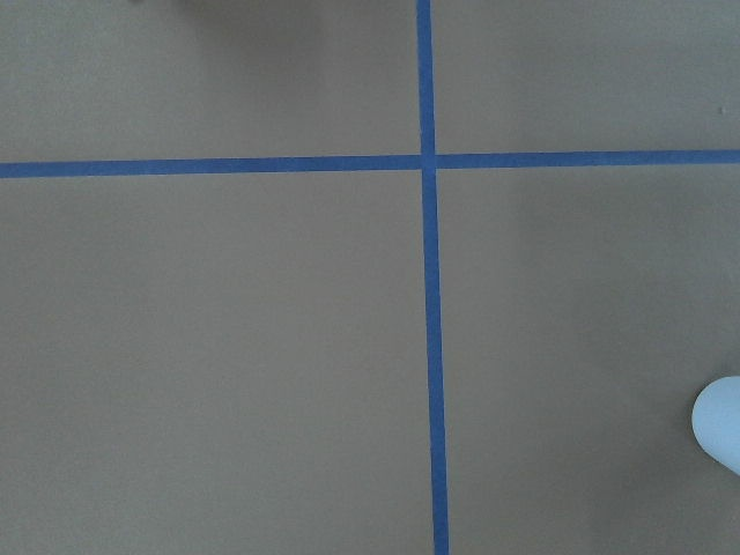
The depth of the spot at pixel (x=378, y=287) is 36.0 centimeters.
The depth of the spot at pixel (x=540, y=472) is 35.8 centimeters.
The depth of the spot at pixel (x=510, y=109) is 36.8 centimeters.
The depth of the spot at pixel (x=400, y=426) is 35.7 centimeters.
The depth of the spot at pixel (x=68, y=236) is 35.6 centimeters.
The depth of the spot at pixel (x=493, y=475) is 35.7 centimeters.
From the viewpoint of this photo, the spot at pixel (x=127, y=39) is 36.3 centimeters away.
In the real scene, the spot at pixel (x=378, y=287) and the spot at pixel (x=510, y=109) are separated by 15.2 centimeters, point to point.
